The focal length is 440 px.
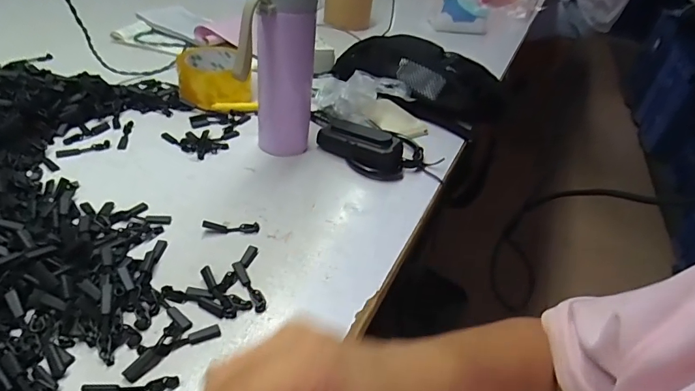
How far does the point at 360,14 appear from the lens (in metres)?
1.022

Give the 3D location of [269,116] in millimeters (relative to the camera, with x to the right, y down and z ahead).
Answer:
(-98, -99, 548)

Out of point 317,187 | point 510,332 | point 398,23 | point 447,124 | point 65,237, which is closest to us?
point 510,332

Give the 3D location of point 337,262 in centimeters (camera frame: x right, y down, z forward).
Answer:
(-1.0, 6.4, 41.8)

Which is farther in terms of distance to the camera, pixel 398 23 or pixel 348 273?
pixel 398 23

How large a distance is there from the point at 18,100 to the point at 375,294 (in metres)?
0.453

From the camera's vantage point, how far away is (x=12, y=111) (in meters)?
0.480

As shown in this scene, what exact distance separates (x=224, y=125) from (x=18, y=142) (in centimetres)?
22.7

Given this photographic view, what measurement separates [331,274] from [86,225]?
0.225m

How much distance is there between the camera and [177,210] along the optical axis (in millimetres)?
445

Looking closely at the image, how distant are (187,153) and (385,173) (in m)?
0.241

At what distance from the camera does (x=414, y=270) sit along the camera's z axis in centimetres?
70.3

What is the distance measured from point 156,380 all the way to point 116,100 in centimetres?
41.3

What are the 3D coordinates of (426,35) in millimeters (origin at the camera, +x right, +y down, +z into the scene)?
(186, -379, 1036)

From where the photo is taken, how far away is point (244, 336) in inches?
13.49

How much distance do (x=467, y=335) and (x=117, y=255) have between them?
299mm

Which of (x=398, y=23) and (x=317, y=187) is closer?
(x=317, y=187)

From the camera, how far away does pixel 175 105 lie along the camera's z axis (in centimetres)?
60.2

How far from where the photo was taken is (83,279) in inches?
13.49

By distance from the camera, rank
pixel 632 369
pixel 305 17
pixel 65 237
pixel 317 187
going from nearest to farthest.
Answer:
pixel 632 369 → pixel 65 237 → pixel 305 17 → pixel 317 187

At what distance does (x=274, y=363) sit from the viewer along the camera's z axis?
0.189 m

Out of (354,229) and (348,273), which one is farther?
(354,229)

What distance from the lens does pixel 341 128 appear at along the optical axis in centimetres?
54.8
